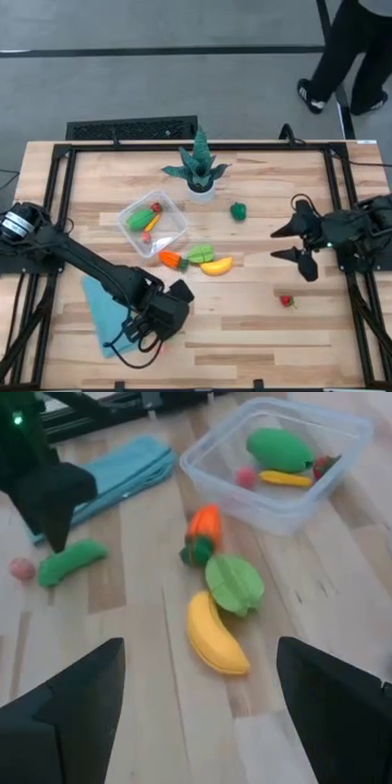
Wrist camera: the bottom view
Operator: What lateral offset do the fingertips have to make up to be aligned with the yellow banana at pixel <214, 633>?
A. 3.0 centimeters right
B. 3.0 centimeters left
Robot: A. 3.0 centimeters right
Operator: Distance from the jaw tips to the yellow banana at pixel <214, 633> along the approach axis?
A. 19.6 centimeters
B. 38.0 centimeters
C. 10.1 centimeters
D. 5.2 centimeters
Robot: A. 19.6 centimeters
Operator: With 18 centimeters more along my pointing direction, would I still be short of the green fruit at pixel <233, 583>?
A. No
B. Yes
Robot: B. Yes
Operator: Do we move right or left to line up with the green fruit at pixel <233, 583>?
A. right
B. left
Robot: A. right
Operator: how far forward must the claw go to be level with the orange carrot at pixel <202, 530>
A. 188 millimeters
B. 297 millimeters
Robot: B. 297 millimeters
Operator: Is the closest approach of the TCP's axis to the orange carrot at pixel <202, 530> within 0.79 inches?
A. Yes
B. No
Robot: B. No
